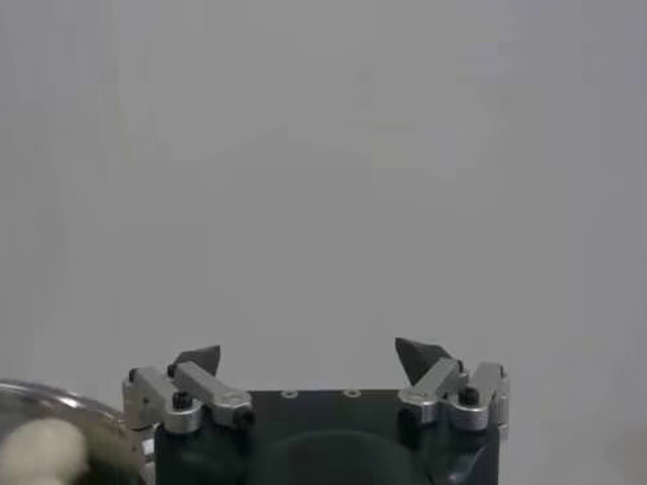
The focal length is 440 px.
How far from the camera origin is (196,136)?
27.16 inches

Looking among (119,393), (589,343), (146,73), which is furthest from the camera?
(146,73)

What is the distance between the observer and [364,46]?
0.632 meters

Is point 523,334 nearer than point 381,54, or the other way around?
point 523,334

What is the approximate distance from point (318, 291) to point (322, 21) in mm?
408

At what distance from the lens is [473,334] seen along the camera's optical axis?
1.703ft

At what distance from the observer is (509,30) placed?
1.888 ft

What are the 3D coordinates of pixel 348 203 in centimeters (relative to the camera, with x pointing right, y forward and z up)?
(3.2, 58.8, 5.2)

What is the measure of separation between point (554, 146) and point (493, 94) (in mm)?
98

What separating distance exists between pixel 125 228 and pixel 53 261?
5.86 inches

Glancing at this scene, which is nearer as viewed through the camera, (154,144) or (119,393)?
(119,393)

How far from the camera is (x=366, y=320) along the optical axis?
21.85 inches

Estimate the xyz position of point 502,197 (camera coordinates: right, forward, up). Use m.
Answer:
(0.212, 0.536, 0.054)

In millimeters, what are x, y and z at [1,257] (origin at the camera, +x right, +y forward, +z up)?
(-575, 736, -27)

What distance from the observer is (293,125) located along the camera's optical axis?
638 mm

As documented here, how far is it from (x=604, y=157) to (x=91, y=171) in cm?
75.4

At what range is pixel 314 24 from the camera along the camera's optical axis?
667mm

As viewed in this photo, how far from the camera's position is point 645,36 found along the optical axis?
1.748ft

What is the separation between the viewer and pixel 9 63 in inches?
34.17

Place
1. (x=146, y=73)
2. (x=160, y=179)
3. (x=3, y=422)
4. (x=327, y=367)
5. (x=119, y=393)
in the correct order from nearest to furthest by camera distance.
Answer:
(x=3, y=422)
(x=327, y=367)
(x=119, y=393)
(x=160, y=179)
(x=146, y=73)

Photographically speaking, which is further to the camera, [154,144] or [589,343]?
[154,144]

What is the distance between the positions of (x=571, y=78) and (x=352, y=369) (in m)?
0.438

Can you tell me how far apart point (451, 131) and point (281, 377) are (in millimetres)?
386
